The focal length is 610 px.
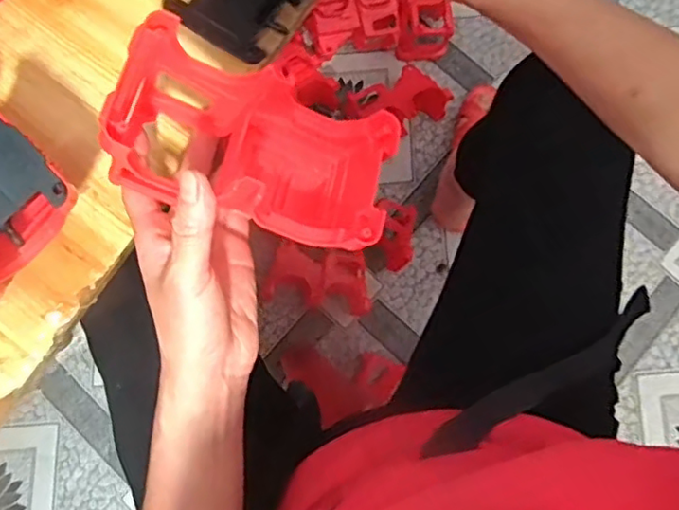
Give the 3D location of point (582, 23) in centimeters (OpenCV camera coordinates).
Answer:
(12.8, -12.6, 34.2)

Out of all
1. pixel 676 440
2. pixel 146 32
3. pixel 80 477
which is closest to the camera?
pixel 146 32

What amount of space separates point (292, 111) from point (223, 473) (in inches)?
8.34

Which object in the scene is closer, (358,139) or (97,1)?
(358,139)

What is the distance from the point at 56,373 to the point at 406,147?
0.654m

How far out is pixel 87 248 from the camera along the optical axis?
39.2 centimetres

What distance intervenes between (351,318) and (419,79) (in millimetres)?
382

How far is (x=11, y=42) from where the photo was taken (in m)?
0.388

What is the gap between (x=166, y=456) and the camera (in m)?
0.338

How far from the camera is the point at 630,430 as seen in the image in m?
1.032

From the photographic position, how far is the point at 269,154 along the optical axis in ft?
1.220

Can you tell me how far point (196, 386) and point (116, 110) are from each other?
0.154m

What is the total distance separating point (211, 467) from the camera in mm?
349

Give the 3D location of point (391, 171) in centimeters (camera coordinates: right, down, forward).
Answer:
(7.8, -13.9, 100.2)

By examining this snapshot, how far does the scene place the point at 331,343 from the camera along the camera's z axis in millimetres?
954

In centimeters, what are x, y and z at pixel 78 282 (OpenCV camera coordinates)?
(-17.7, 2.0, 39.0)

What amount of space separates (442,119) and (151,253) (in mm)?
769

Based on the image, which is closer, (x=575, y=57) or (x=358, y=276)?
(x=575, y=57)

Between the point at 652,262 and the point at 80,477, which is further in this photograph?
the point at 652,262

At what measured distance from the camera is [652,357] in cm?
104.3

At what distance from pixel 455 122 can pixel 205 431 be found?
78.2cm

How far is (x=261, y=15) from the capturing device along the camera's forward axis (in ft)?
1.229

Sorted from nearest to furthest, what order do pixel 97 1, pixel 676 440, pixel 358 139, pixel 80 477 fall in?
pixel 358 139 → pixel 97 1 → pixel 80 477 → pixel 676 440
